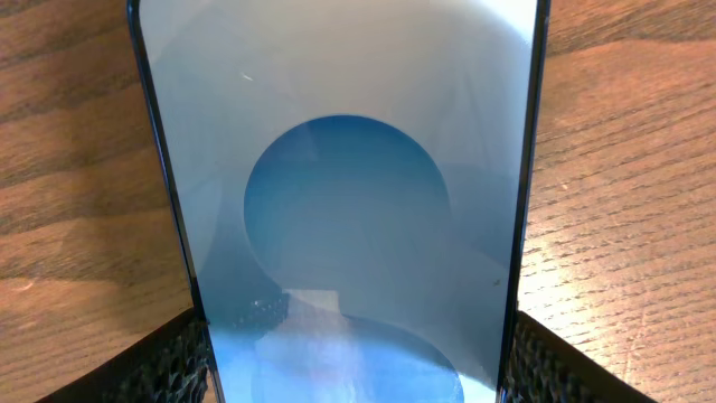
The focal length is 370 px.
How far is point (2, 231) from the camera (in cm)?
8.9
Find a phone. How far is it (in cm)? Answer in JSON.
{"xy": [344, 108], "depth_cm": 7.6}
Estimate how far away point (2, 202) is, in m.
0.086
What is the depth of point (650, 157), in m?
0.080
